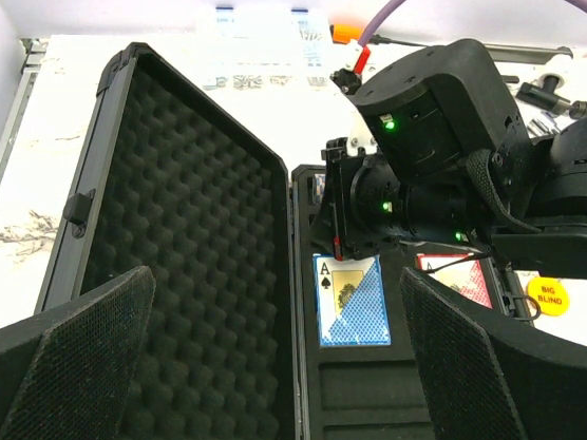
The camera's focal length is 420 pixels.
Input: Which has more distance from the camera: the surface at (174, 325) or the surface at (90, 37)?
Output: The surface at (90, 37).
Input: From this vantage point, how far off is the surface at (348, 235)? Don't use digits.
Output: Three hundred thirty millimetres.
Input: Compare the surface at (102, 3) with the surface at (228, 299): which one is closer to the camera?
Output: The surface at (228, 299).
Input: Where along the depth axis is the surface at (177, 172), counting from the camera? Don't use digits.
Output: Three hundred fifty-four millimetres.
Input: What's the camera's distance to the surface at (446, 202)? Don't use digits.
Output: Two hundred fifty millimetres.
